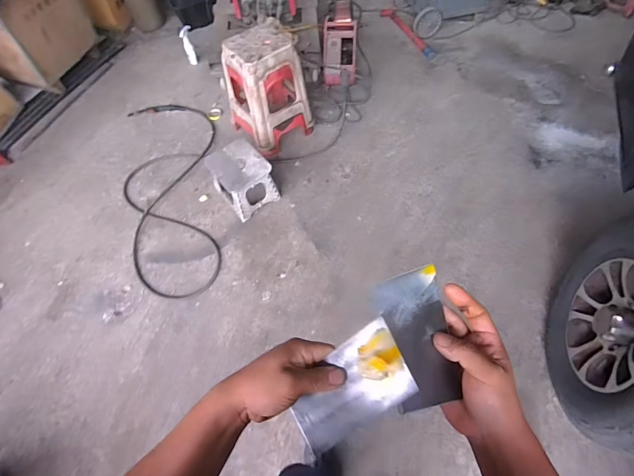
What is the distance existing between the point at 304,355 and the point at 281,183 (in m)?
1.570

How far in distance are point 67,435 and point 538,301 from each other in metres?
1.939

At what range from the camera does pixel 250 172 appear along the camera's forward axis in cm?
160.1

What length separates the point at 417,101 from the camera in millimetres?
2182

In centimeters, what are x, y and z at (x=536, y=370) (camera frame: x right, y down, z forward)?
(86.2, 52.0, 134.2)

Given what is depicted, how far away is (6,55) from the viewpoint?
2.055m

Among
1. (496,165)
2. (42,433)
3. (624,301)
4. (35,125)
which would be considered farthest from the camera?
(35,125)

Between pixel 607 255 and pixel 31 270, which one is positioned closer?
pixel 607 255

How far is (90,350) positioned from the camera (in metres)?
1.430

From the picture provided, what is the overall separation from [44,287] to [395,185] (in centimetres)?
177.0

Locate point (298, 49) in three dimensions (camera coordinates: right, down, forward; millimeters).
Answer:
(-115, -1197, 2171)

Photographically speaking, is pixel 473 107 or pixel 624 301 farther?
pixel 473 107

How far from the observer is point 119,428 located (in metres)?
1.289

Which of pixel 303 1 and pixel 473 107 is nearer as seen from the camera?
pixel 473 107

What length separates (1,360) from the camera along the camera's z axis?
1410 mm

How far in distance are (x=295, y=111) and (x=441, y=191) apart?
903mm

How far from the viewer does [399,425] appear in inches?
48.88

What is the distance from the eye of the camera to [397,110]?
213.2 cm

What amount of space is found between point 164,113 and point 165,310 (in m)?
1.406

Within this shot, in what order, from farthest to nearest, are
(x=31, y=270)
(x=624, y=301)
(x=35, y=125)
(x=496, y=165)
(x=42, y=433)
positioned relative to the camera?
(x=35, y=125)
(x=496, y=165)
(x=31, y=270)
(x=42, y=433)
(x=624, y=301)

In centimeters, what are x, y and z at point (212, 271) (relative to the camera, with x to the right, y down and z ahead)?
(-49.3, 15.8, 161.0)

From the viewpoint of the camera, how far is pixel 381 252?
1.596 meters

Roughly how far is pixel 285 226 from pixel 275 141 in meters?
0.537
